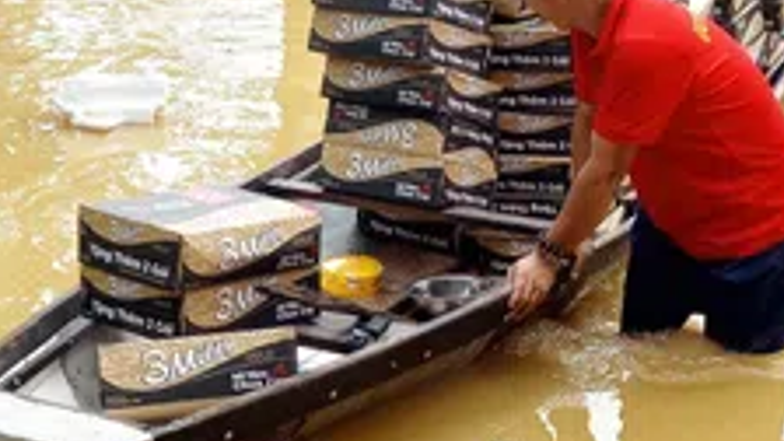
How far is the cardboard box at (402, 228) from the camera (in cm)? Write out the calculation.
Edge pixels: (356, 224), (458, 239)
Actual span ≈ 33.6 cm
Span in pixels = sqrt((458 - 356)^2 + (239 - 224)^2) = 103 px
Focal length ≈ 1400 px
Depth = focal length * actual span / span in pixels = 1400 * 33.6 / 103 = 456.7 cm
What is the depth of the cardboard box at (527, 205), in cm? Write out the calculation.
Edge pixels: (491, 201), (560, 208)
Actual span ≈ 22.5 cm
Span in pixels = sqrt((560 - 491)^2 + (208 - 201)^2) = 69 px
Depth = focal length * actual span / span in pixels = 1400 * 22.5 / 69 = 456.5 cm
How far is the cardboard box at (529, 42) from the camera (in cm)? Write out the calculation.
Edge pixels: (490, 45), (569, 45)
Actual span ≈ 26.3 cm
Span in pixels = 569 - 490 = 79 px
Depth = focal length * actual span / span in pixels = 1400 * 26.3 / 79 = 466.1 cm
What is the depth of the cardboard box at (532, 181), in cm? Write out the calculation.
Edge pixels: (498, 176), (569, 179)
Actual span ≈ 23.3 cm
Span in pixels = sqrt((569 - 498)^2 + (179 - 176)^2) = 71 px
Depth = focal length * actual span / span in pixels = 1400 * 23.3 / 71 = 459.4 cm
